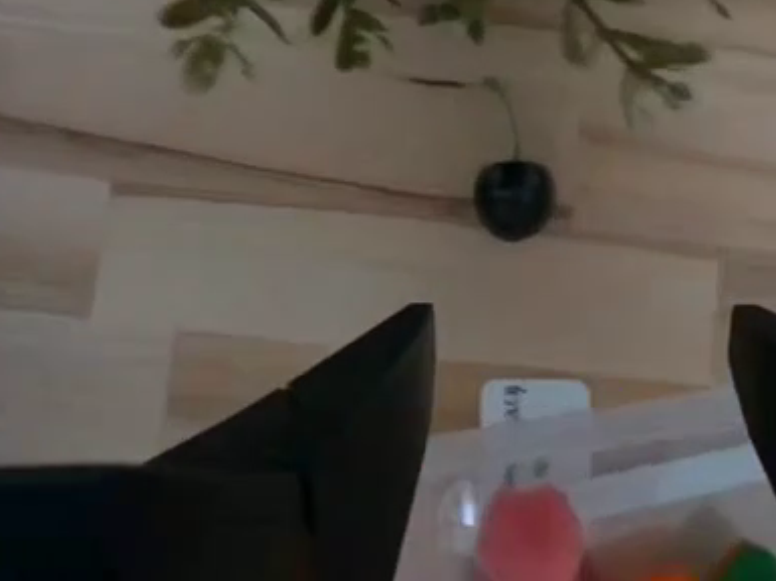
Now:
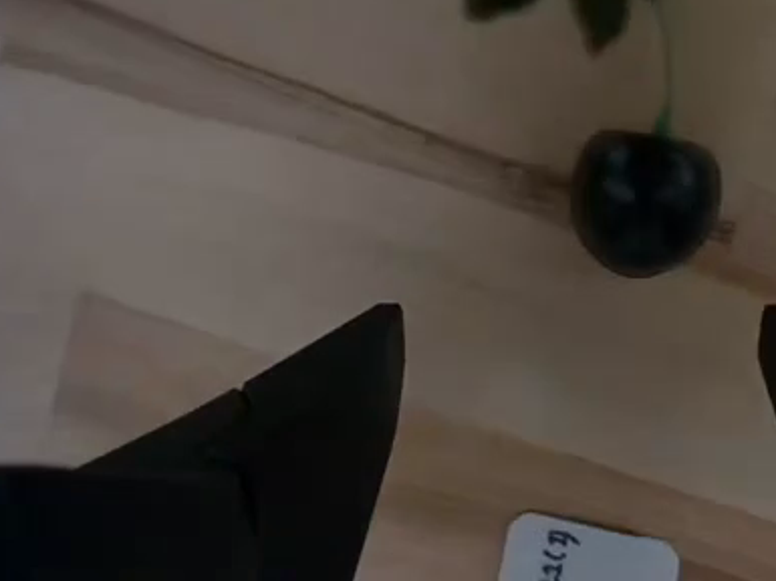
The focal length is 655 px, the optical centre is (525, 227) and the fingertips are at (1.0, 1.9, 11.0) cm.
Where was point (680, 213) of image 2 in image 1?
[534, 198]
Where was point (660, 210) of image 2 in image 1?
[523, 198]
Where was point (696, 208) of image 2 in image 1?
[542, 194]
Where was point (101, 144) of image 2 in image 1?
[183, 233]
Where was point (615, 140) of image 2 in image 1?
[493, 167]
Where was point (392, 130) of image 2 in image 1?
[362, 191]
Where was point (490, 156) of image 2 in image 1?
[423, 195]
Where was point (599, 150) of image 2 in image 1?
[485, 175]
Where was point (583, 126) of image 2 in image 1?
[474, 166]
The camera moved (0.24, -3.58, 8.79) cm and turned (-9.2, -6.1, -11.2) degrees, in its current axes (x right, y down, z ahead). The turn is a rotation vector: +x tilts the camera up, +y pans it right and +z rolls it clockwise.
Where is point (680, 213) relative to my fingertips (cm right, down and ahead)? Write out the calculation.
In image 1: (534, 198)
Lens distortion: small
Corrected for the turn = (534, 198) rotated by (9.2, 6.1, 11.2) degrees = (621, 100)
Parallax in y = 100 - 213 = -113 px
Pixels from centre = 100 - 227 = -127 px
Depth = (focal length · move down - pixels from centre · move ahead) / parallax = (655 · (-3.58) - (-127) · 8.79) / (-113) = (-2344.9 - (-1116.33)) / (-113) = -1228.57 / (-113) = 10.9 cm
Right of the camera = (x - centre x) · depth / focal length = (680 - 525) · 10.9 / 655 = 2.6 cm
Down from the camera = (y - centre y) · depth / focal length = (213 - 227) · 10.9 / 655 = -0.2 cm
Offset = (right, down, depth) - fingertips = (2.6, -0.2, 10.9) - (1.0, 1.9, 11.0) = (1.6, -2.1, -0.1) cm
Between the fingers? no
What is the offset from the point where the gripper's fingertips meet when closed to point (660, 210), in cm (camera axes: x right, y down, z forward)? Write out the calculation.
In image 1: (523, 198)
Lens distortion: small
Corrected for the turn = (523, 198) rotated by (9.2, 6.1, 11.2) degrees = (610, 98)
Parallax in y = 98 - 210 = -112 px
Pixels from centre = 98 - 227 = -129 px
Depth = (focal length · move down - pixels from centre · move ahead) / parallax = (655 · (-3.58) - (-129) · 8.79) / (-112) = (-2344.9 - (-1133.91)) / (-112) = -1210.99 / (-112) = 10.8 cm
Right of the camera = (x - centre x) · depth / focal length = (660 - 525) · 10.8 / 655 = 2.2 cm
Down from the camera = (y - centre y) · depth / focal length = (210 - 227) · 10.8 / 655 = -0.3 cm
Offset = (right, down, depth) - fingertips = (2.2, -0.3, 10.8) - (1.0, 1.9, 11.0) = (1.2, -2.2, -0.2) cm
Between the fingers? no
